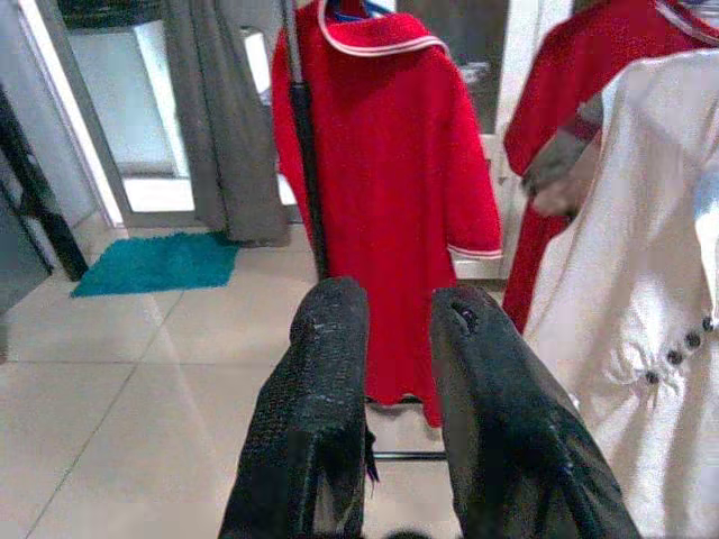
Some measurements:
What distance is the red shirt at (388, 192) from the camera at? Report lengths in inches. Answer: 22.5 in
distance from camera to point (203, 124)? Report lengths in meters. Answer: 1.333 m
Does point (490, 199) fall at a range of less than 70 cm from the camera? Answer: yes
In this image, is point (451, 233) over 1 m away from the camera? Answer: no
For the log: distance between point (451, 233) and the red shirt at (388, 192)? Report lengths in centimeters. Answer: 9.9 cm
